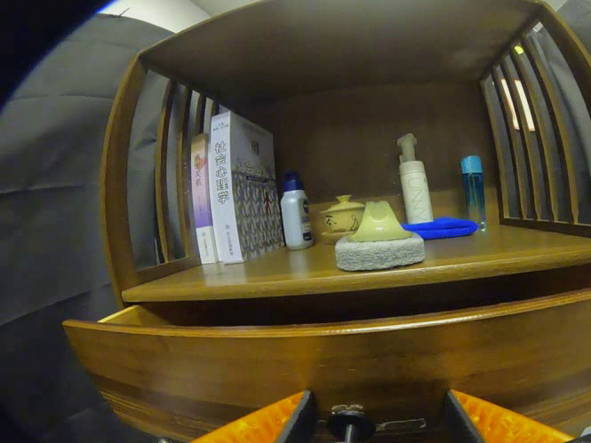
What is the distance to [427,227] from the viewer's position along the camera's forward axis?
0.359m

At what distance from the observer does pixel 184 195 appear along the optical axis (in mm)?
439

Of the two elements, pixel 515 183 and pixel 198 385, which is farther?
pixel 515 183

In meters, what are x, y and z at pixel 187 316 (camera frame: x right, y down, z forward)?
(-0.137, 0.121, 0.320)

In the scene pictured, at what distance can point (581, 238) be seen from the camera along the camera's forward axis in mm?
201

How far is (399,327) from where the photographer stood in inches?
4.64

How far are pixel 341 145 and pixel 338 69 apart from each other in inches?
7.08

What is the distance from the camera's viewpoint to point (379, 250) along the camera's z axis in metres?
0.212

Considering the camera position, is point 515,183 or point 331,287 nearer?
point 331,287

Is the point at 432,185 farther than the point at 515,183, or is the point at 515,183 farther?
the point at 432,185

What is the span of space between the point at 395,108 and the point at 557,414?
1.987ft

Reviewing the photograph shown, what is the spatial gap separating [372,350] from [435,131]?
20.83 inches

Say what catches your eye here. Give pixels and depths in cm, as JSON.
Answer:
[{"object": "wooden drawer", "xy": [379, 367], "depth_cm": 12.0}, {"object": "blue cloth", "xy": [439, 227], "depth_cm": 35.2}, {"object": "white pump bottle", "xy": [414, 180], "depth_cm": 43.7}, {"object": "blue bottle", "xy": [474, 189], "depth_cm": 40.1}, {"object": "small lidded teapot", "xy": [343, 216], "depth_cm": 43.2}, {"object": "countertop stand books", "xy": [236, 189], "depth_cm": 40.5}]

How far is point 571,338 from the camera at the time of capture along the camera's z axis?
0.089 meters

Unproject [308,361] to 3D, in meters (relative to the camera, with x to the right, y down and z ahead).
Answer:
(0.003, 0.079, 0.130)

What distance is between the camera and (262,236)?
46.1 cm

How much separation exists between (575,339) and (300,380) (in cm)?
15.6

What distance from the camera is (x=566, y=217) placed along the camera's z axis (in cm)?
24.8
